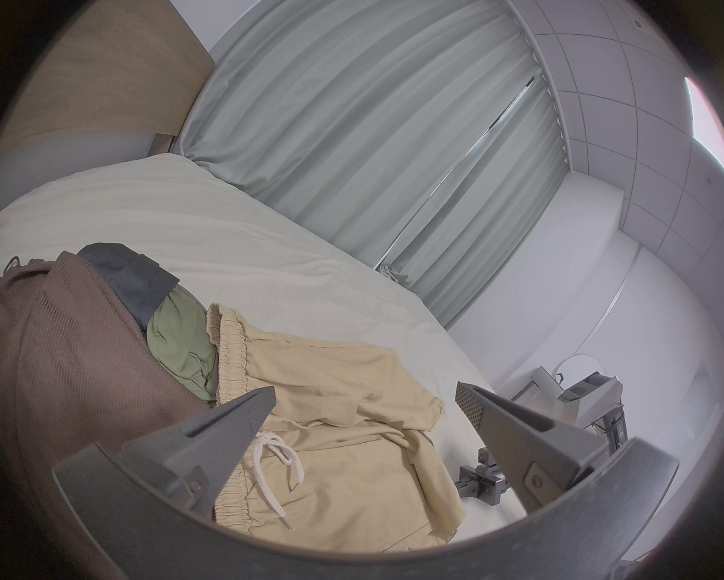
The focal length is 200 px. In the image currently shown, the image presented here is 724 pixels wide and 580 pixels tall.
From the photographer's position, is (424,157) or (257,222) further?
(424,157)

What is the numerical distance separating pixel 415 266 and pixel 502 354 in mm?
1481

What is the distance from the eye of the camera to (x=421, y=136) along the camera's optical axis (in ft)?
3.134

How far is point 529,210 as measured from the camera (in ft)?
5.118

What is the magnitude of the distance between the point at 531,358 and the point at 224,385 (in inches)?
102.75

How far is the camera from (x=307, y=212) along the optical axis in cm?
105.3

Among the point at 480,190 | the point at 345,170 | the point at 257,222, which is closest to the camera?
the point at 257,222

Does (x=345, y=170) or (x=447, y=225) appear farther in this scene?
(x=447, y=225)

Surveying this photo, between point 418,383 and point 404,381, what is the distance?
2.46 inches

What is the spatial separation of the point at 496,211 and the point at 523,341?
1.402 metres

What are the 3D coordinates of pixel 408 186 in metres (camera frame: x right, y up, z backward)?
(0.292, 0.654, -1.126)

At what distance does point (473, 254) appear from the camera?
164.6cm

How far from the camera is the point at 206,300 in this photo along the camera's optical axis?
0.853ft

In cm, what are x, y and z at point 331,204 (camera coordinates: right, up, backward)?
(-17.6, 49.3, -106.7)

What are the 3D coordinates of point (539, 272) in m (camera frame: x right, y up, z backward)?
(1.942, 0.196, -1.669)

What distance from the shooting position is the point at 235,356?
178 millimetres

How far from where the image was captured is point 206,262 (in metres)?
0.316

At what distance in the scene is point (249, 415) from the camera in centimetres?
6.5

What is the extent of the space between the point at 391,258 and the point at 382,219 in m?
0.322

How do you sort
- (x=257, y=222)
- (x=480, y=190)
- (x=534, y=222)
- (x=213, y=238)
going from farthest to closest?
(x=534, y=222)
(x=480, y=190)
(x=257, y=222)
(x=213, y=238)

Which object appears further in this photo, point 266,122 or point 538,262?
point 538,262

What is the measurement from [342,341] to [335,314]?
94 millimetres

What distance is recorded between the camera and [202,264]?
305 millimetres
